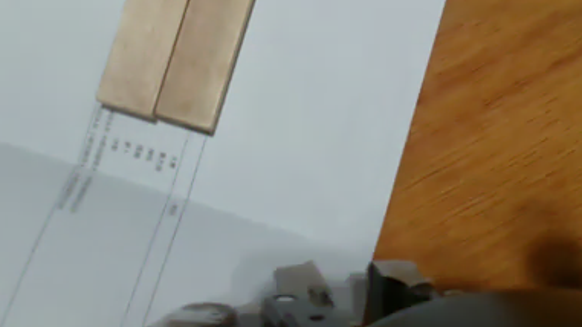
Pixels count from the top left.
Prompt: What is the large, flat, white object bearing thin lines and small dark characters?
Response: It is a sheet of printed paper.

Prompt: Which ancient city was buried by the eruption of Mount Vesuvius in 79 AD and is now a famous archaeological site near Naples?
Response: The city was Pompeii.

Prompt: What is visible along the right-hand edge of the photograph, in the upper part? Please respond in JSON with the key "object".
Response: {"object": "wood-grained surface"}

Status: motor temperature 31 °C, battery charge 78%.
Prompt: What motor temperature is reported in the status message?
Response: 31 °C

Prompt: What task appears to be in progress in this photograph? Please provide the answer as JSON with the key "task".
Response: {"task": "arranging tan blocks side by side on a printed sheet"}

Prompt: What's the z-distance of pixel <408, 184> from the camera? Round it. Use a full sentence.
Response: Pixel <408, 184> appears at a camera distance of 30 cm.

